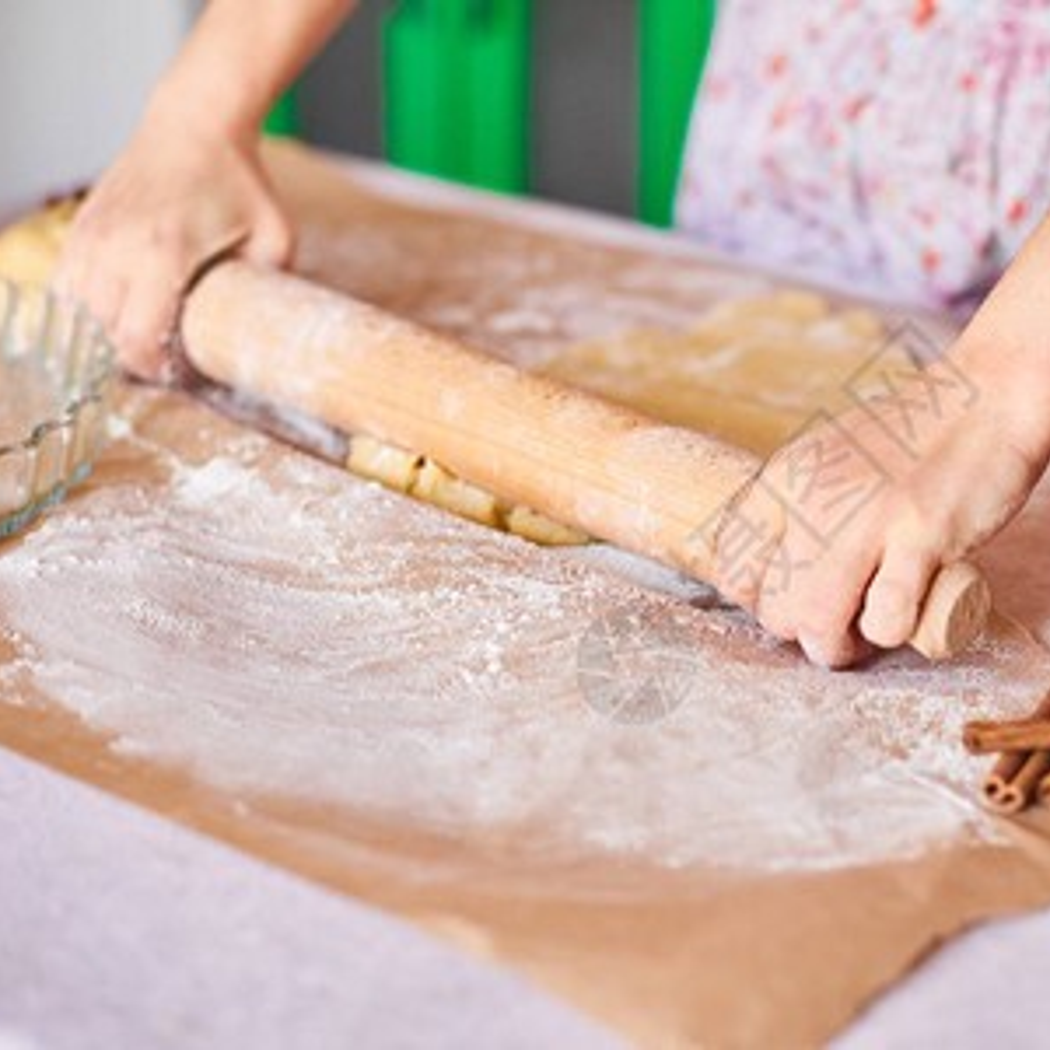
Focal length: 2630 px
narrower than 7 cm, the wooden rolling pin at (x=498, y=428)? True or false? true
